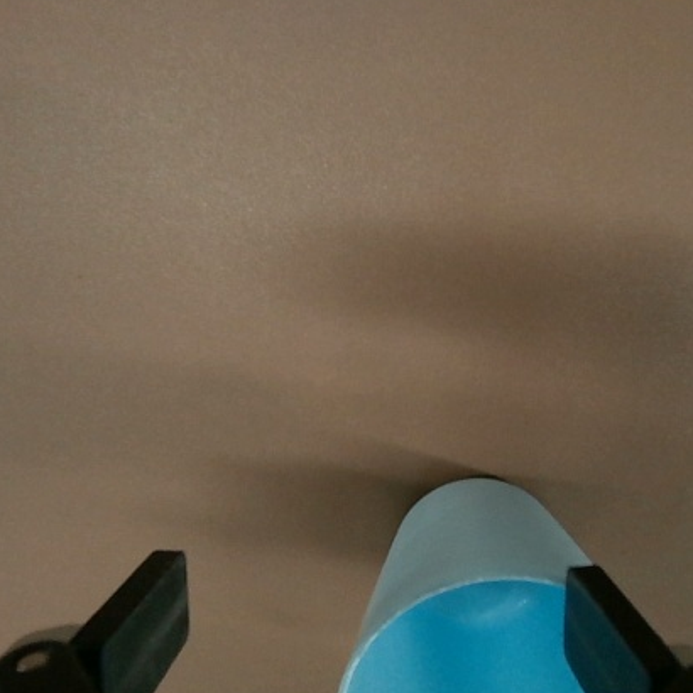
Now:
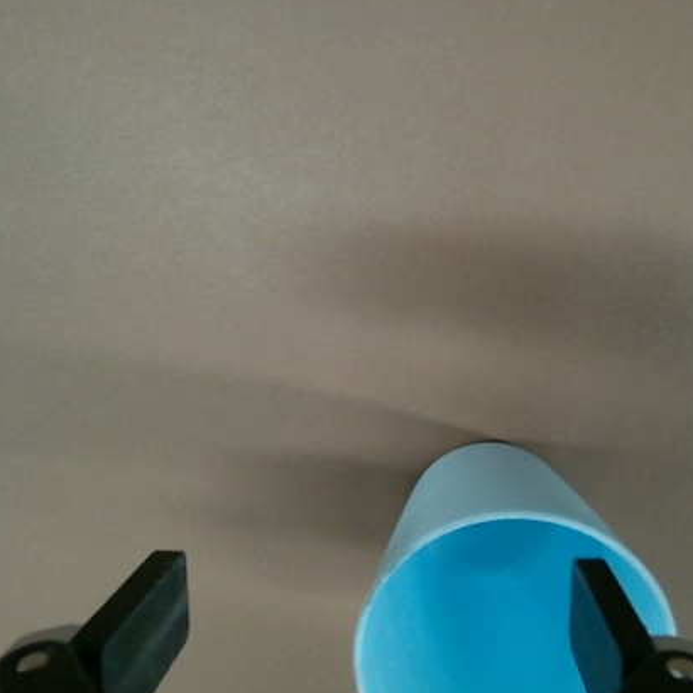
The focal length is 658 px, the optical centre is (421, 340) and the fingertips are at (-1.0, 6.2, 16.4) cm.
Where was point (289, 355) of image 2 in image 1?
[279, 363]
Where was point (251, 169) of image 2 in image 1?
[234, 187]
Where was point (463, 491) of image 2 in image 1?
[454, 528]
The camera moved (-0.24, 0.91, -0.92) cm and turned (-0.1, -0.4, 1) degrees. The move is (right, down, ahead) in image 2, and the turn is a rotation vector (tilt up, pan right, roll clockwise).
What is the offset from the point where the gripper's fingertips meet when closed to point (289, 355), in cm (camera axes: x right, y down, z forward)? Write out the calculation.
Match in image 1: (279, 363)
Lens distortion: small
Without the rotation = (279, 363) rotated by (0.1, 0.4, -1) degrees = (284, 364)
Shift in y = 364 - 355 = 9 px, too small to triangulate
Depth by eye ≈ 22.7 cm
Right of the camera = (x - centre x) · depth / focal length = (289 - 421) · 22.7 / 658 = -4.6 cm
Down from the camera = (y - centre y) · depth / focal length = (355 - 340) · 22.7 / 658 = 0.5 cm
Offset = (right, down, depth) - fingertips = (-4.6, 0.5, 22.7) - (-1.0, 6.2, 16.4) = (-3.6, -5.7, 6.3) cm
Would the fingertips close on that exact spot? no
